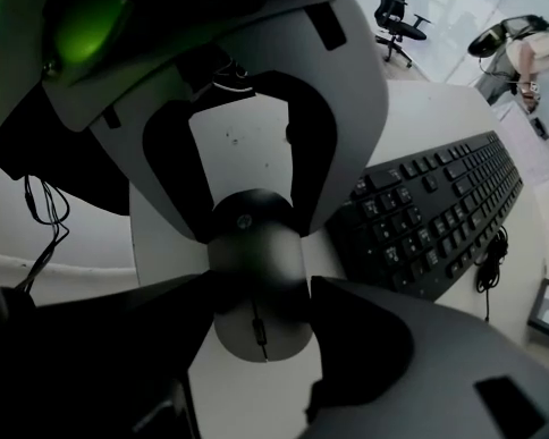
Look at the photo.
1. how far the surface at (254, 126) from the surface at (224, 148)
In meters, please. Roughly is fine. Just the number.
0.04
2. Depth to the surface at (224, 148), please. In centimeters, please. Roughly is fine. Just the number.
15
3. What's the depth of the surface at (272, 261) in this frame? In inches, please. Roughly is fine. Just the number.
3
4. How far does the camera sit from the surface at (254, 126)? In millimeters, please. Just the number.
160
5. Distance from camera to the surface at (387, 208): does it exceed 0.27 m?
Nope
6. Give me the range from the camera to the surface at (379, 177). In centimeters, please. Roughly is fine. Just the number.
13
